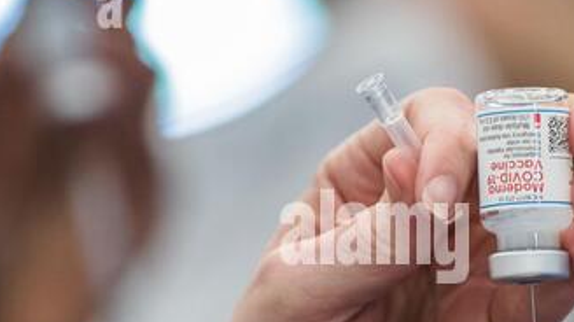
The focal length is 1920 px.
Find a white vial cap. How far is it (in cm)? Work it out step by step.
Location: (529, 266)
Endpoints: (490, 268), (567, 265)
Size in pixels = sqrt((567 - 490)^2 + (268 - 265)^2) = 77 px
Real size ≈ 1.9 cm
Depth = focal length * real size / size in pixels = 1920 * 1.9 / 77 = 47.4 cm
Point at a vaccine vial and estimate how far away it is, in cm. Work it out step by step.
Location: (525, 181)
Endpoints: (520, 88), (529, 282)
Size in pixels = sqrt((529 - 520)^2 + (282 - 88)^2) = 194 px
Real size ≈ 4.7 cm
Depth = focal length * real size / size in pixels = 1920 * 4.7 / 194 = 46.5 cm
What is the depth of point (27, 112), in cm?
58.5
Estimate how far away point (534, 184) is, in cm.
46.2
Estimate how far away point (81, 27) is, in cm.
57.6
